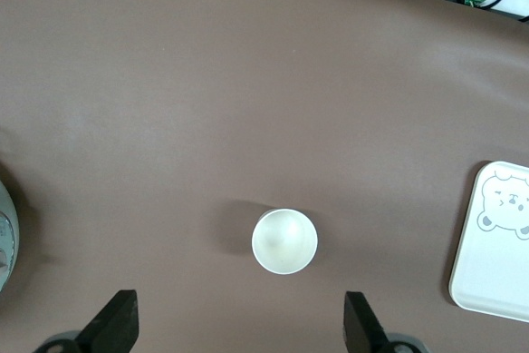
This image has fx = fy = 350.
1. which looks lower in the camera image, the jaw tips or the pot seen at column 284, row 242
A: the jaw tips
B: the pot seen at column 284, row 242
A
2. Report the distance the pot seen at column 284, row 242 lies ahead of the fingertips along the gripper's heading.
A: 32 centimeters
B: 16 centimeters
A
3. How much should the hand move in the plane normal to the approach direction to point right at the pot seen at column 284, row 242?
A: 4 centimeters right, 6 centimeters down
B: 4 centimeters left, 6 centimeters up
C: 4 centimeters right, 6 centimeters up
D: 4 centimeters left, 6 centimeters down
A
